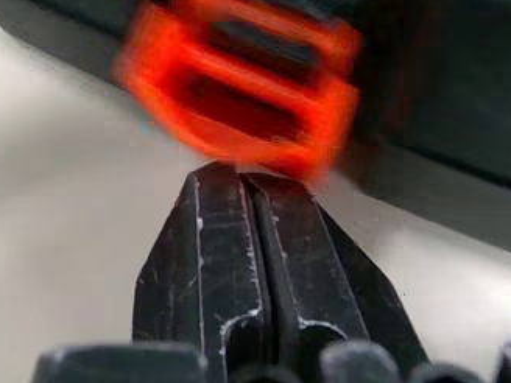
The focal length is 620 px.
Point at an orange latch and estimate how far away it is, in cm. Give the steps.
Position in the image: (215, 78)
Edge pixels: (211, 154), (269, 4)
Size in pixels = √((269 - 211)² + (154 - 4)²) = 161 px
True size ≈ 2.1 cm
Distance = focal length × true size / size in pixels = 620 × 2.1 / 161 = 8.1 cm
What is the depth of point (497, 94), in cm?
6.4
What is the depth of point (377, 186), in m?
0.09
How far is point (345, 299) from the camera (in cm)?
6.5
